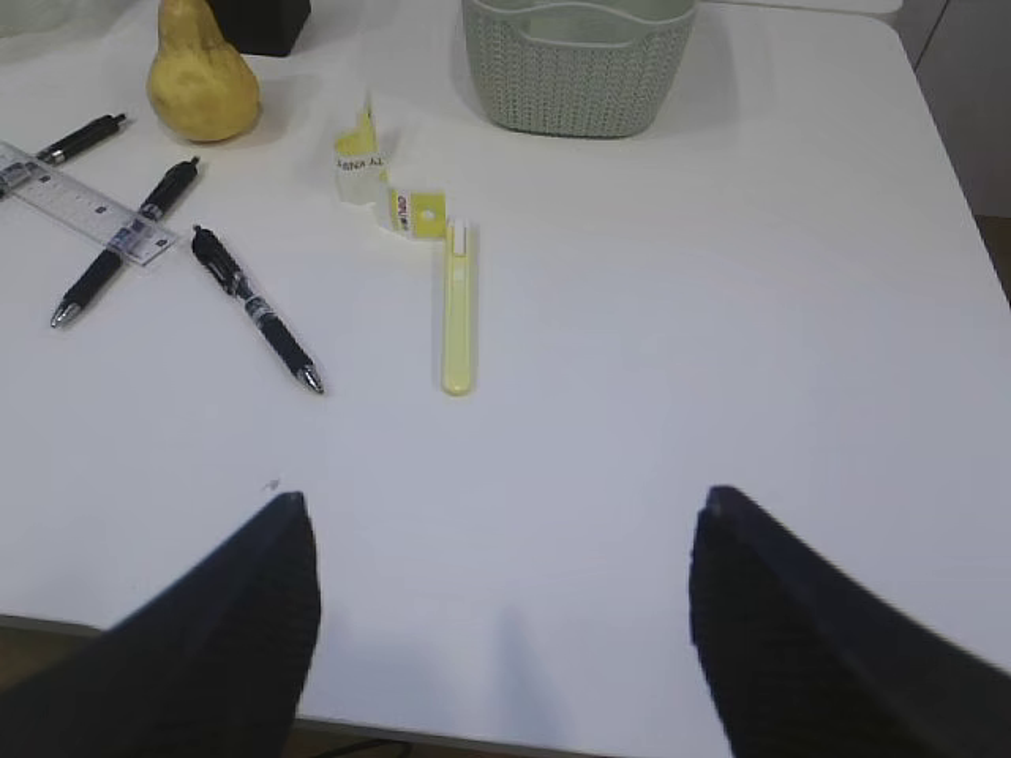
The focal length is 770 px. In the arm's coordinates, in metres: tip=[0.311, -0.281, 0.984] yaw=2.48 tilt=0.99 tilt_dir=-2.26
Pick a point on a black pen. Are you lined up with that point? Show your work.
Black pen: pixel (209, 251)
Spot straight below the gripper: (474, 714)
Offset right in the picture ≈ -0.152 m
Offset up in the picture ≈ 0.246 m
Picture right, in the arm's axes = (cos(yaw), sin(yaw)) = (cos(2.48), sin(2.48)) = (-0.789, 0.614)
Picture up, in the arm's axes = (-sin(yaw), cos(yaw)) = (-0.614, -0.789)
Move = offset right * picture right + offset up * picture up = -0.152 * (-0.789, 0.614) + 0.246 * (-0.614, -0.789) = (-0.031, -0.287) m
Goal = tip + move = (0.311, -0.281) + (-0.031, -0.287) = (0.280, -0.568) m
Length of the move = sqrt((-0.031)^2 + (-0.287)^2) = 0.289 m
Lined up (within 0.02 m)? 0.289 >= 0.02, so no
